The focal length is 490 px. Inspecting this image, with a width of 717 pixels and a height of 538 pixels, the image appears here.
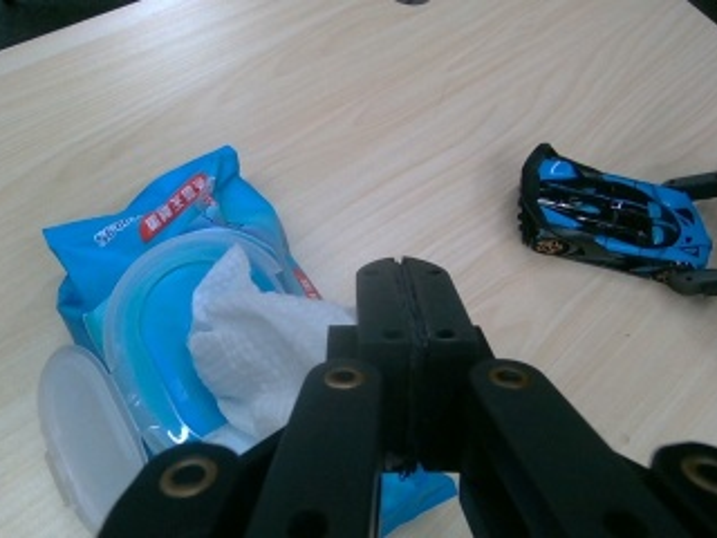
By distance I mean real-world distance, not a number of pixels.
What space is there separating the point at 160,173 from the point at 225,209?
8.7 centimetres

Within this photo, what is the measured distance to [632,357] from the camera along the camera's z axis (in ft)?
1.043

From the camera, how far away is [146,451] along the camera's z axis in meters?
0.194

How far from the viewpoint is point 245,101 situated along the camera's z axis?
34.2 centimetres

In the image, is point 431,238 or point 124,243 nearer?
point 124,243

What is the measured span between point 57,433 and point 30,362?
0.062 metres

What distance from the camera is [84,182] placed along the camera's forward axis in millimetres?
297

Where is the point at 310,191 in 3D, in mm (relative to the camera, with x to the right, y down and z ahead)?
(-32, -51, 324)

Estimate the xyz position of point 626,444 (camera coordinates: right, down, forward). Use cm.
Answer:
(16.2, 10.7, 29.5)

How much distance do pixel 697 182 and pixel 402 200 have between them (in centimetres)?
21.0

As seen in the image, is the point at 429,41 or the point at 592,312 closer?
the point at 592,312

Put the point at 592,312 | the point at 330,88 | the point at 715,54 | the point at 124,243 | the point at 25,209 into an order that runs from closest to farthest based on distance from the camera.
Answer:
the point at 124,243, the point at 25,209, the point at 592,312, the point at 330,88, the point at 715,54

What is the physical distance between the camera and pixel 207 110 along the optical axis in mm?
334

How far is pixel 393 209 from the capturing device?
1.080ft

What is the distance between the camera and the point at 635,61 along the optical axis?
434 mm

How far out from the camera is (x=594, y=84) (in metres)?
0.414

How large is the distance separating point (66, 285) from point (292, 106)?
0.628ft
